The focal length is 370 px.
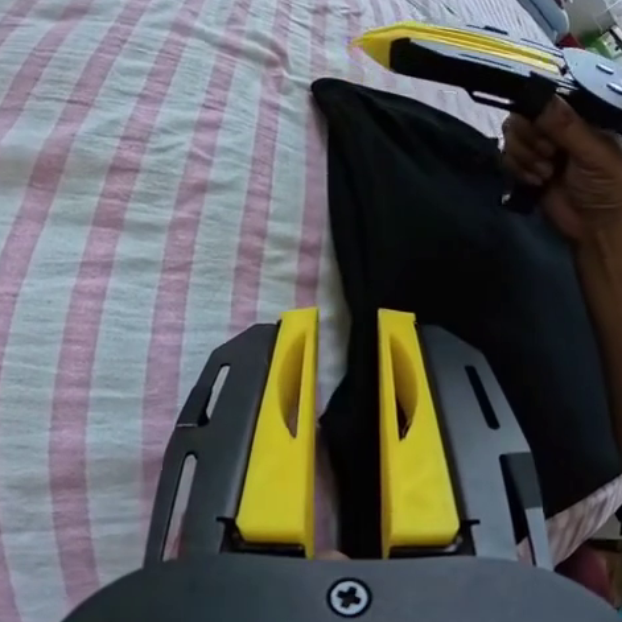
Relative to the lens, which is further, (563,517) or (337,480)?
(563,517)

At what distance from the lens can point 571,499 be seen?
1.071 ft

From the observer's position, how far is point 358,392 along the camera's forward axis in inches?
8.78

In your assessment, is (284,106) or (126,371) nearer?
(126,371)

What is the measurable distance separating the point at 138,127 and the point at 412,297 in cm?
23.0

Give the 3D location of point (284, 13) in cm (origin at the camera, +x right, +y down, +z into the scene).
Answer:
(-3.4, -32.0, 32.6)

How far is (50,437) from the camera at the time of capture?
0.147 meters

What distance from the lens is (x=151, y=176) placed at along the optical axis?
21.4 centimetres

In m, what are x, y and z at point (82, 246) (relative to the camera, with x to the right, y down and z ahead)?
(-0.128, -0.036, 0.184)

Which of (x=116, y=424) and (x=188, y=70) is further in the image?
(x=188, y=70)

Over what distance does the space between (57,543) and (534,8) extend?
7.469ft

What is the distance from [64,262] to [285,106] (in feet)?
0.716

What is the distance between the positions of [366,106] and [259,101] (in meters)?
0.098

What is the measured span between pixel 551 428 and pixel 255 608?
0.417 m

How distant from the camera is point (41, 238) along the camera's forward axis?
0.173m

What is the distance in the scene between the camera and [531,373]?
35.1cm

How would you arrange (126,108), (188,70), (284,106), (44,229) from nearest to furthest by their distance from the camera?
(44,229) → (126,108) → (188,70) → (284,106)

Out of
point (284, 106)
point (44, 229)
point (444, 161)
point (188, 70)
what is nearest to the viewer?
point (44, 229)

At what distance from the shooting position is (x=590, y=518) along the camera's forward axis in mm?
361

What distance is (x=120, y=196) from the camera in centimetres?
20.2

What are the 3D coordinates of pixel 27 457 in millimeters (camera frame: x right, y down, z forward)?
(-135, 68, 138)

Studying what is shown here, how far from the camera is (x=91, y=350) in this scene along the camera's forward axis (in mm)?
171

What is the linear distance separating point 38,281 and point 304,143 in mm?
221
